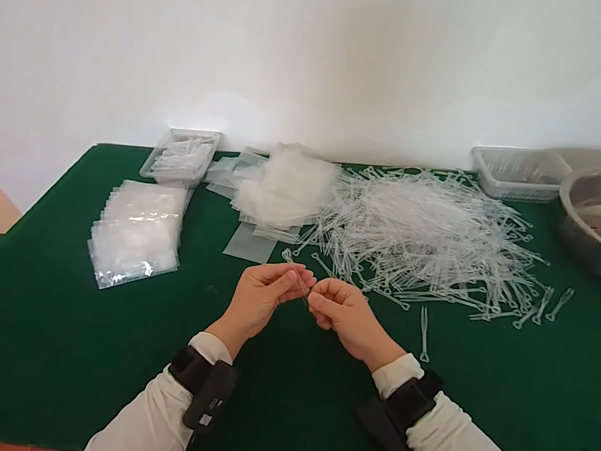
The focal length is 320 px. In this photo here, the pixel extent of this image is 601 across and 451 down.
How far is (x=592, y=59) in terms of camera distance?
0.889m

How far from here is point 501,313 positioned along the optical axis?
0.495 metres

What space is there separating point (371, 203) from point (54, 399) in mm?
734

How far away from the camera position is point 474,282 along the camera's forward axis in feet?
1.733

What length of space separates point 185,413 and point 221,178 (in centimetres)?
46.7

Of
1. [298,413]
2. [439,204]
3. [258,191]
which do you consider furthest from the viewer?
[258,191]

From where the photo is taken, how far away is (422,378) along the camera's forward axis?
375 millimetres

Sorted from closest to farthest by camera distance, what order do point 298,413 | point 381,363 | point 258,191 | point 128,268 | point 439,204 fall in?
1. point 381,363
2. point 298,413
3. point 128,268
4. point 439,204
5. point 258,191

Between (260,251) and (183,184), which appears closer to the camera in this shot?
(260,251)

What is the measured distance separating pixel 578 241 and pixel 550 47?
0.662 metres

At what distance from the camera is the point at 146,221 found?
0.541 meters

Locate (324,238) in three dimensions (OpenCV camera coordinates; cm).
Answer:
(4.4, 2.3, 59.6)

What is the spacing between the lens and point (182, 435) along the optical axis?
1.130 ft

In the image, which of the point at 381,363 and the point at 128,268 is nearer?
the point at 381,363

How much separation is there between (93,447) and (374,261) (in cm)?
43.9

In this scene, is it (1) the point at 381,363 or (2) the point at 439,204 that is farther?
(2) the point at 439,204

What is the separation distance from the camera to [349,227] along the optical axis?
597mm

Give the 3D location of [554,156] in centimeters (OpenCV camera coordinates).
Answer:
(53.4, -14.5, 67.5)

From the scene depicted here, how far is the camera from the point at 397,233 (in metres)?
0.567

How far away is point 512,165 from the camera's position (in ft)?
2.354

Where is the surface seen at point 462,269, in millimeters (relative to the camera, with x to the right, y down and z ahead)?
(273, 74, 541)

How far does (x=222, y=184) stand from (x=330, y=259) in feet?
0.979

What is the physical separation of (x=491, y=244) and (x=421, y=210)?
13.9cm
